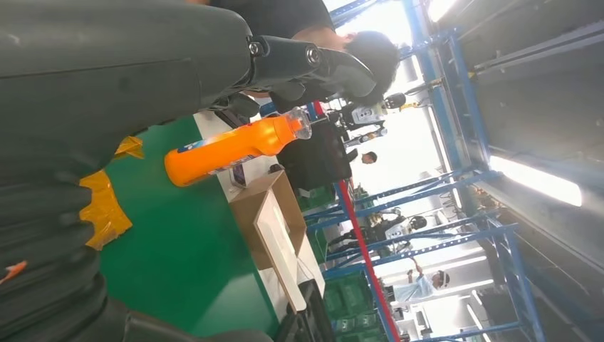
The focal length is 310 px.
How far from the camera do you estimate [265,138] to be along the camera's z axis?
576 mm

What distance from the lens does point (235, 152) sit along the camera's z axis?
58.8 centimetres

